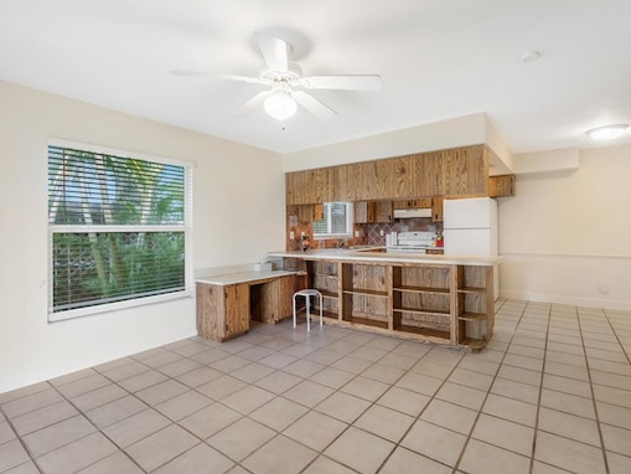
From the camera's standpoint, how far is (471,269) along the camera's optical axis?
144 inches

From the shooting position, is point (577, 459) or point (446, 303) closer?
point (577, 459)

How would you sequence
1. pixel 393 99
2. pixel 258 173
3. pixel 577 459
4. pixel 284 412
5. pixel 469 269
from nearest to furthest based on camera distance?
pixel 577 459
pixel 284 412
pixel 393 99
pixel 469 269
pixel 258 173

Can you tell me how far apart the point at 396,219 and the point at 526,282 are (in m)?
2.59

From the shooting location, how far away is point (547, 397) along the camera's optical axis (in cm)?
248

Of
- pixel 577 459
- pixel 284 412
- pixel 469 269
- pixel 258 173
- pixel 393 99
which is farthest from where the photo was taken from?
pixel 258 173

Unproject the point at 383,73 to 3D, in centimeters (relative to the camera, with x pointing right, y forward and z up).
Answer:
(56, 259, 132)

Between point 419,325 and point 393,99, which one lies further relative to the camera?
point 419,325

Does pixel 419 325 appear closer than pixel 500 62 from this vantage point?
No

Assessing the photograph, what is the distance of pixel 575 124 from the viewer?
3833 mm

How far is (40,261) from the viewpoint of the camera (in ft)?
9.90

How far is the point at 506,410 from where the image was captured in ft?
7.65

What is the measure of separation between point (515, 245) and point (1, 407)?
6.89 m

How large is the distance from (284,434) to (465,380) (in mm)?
1639

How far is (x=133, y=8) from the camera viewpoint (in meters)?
1.86

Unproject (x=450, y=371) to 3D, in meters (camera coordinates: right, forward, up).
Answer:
(1.25, 2.98, -1.24)

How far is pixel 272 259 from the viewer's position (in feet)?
16.8

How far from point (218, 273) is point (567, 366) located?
4.01 m

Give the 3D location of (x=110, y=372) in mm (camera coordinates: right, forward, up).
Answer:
(-1914, 3167, -1273)

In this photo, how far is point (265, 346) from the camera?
3738 mm

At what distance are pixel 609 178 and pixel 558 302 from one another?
214 centimetres

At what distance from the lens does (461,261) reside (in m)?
3.51

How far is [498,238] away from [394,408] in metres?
4.66
